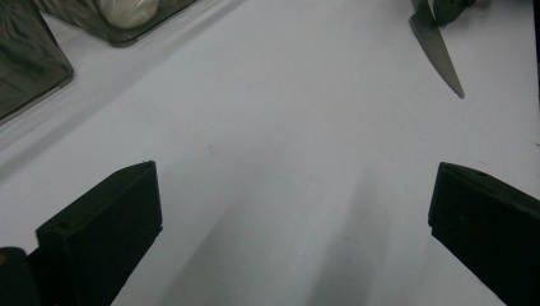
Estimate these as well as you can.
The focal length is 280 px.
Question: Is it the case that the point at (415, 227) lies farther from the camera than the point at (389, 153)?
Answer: No

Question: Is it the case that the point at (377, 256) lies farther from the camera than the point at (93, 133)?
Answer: No

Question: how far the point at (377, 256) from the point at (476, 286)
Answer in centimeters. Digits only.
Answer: 4.3

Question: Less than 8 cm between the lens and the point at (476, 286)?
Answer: No

